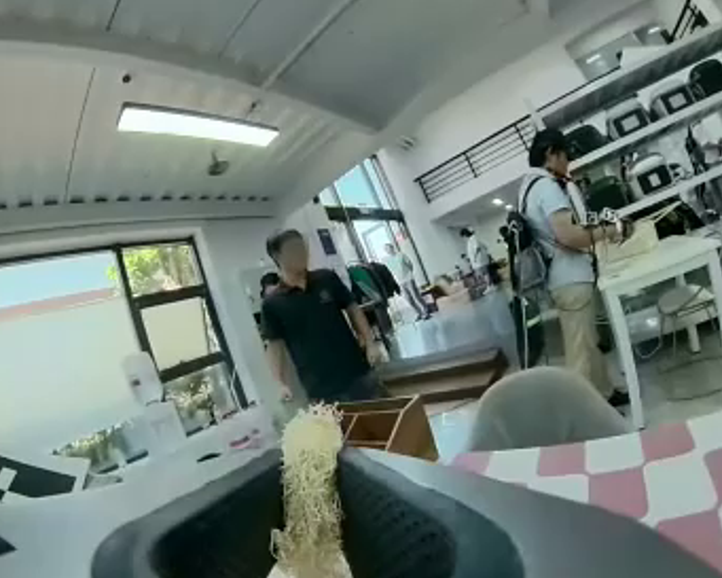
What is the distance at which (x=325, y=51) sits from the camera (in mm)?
2090

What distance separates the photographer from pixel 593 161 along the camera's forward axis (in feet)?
6.503

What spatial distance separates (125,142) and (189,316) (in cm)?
206.4

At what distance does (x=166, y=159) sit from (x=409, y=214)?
436.9 cm

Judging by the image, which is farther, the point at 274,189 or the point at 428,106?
the point at 274,189

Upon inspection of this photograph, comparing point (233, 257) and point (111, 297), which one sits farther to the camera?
point (233, 257)

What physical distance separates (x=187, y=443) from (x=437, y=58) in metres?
4.166

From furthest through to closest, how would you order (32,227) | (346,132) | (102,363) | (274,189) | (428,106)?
(274,189) > (346,132) > (428,106) > (102,363) > (32,227)

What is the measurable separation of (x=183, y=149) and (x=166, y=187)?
64.1cm

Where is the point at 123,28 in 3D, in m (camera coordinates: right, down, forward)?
(-1.239, -1.449, 1.166)

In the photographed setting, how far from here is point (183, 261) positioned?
11.458ft

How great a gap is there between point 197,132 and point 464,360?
9.766ft

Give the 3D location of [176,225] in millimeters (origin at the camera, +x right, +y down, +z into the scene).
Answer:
(-2080, -737, 3239)

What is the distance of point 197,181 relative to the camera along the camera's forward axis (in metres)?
3.080

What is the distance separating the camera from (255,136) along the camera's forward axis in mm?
2198

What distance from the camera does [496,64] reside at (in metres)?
2.543

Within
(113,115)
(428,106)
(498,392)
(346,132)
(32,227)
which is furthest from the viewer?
(346,132)

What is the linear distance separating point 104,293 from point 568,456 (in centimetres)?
368.5

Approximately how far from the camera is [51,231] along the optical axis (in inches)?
84.51

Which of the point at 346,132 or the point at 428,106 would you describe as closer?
the point at 428,106

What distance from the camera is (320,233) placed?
194.78 inches

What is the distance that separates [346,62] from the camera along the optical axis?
7.520ft

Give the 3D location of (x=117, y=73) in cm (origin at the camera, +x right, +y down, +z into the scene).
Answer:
(-144.1, -134.7, 139.7)
